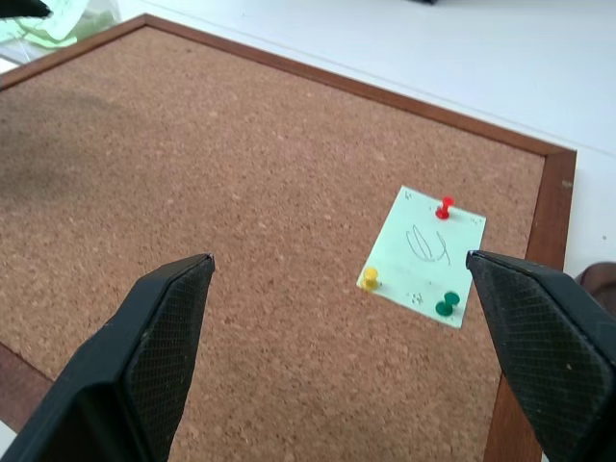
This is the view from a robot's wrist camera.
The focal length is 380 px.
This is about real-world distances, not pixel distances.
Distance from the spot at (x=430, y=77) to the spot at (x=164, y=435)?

around 36.0 cm

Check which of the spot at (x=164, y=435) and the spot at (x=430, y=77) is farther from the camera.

the spot at (x=430, y=77)

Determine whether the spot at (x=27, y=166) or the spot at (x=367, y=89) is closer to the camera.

the spot at (x=27, y=166)

